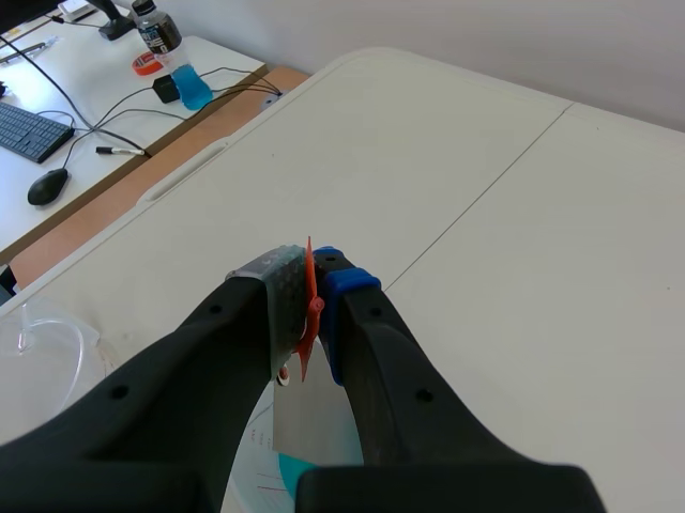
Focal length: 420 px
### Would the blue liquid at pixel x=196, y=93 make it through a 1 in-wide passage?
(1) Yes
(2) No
2

